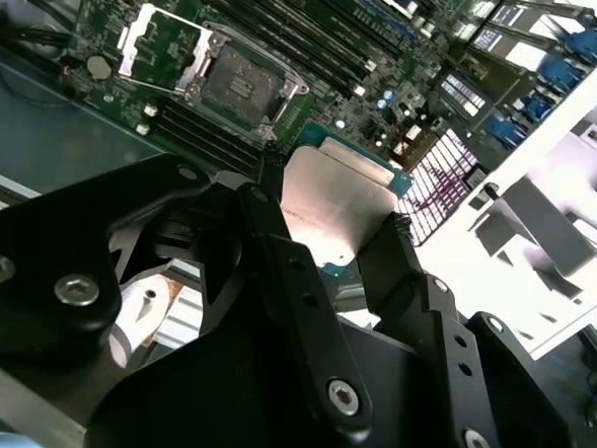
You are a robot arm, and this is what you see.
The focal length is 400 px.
I'm trying to figure out if the cpu @ <341, 212> or pixel <497, 19> is closer to the camera. Which?
Looks like the cpu @ <341, 212>.
Find the depth of pixel <590, 414>.
I'd estimate 199.0 cm.
how far away is pixel <375, 408> from the camera in this shot
Its depth is about 7.0 cm.
depth of pixel <166, 28> relative to pixel <437, 351>, how much more
The gap is 24.9 cm.
